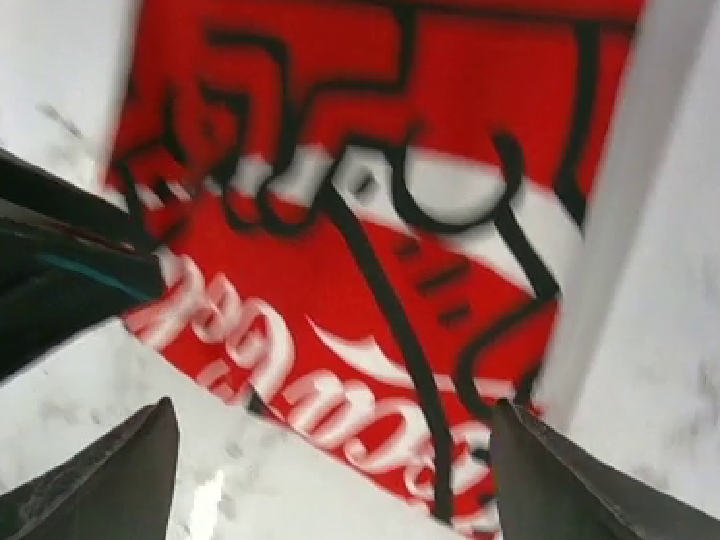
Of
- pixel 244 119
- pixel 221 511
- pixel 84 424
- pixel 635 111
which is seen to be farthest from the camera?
pixel 84 424

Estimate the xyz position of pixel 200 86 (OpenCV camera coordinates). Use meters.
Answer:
(-0.059, -0.067, 0.280)

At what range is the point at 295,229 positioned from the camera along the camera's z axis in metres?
0.266

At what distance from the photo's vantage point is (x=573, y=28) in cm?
21.8

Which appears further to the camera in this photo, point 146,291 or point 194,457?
point 194,457

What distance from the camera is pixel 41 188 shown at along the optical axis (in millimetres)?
223

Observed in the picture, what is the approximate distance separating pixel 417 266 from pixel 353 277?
2.4cm

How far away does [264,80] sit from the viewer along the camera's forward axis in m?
0.266

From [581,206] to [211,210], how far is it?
0.135 metres

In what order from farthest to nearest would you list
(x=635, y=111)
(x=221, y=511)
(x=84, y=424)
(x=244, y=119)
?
(x=84, y=424) > (x=221, y=511) > (x=244, y=119) > (x=635, y=111)

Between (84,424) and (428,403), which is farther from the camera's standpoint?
(84,424)

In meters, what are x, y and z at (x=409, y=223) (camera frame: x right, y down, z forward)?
(0.016, -0.015, 0.244)

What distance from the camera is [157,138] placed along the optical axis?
11.57 inches

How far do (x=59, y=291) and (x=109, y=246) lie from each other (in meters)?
0.018

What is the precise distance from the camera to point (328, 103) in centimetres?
25.2

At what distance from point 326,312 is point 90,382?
0.614ft

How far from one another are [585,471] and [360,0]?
18.9 centimetres

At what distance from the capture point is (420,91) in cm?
23.7

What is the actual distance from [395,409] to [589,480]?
163mm

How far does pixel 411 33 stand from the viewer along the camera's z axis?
0.788 feet

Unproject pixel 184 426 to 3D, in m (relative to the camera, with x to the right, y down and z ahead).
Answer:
(-0.085, 0.076, 0.360)

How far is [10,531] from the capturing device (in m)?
0.083
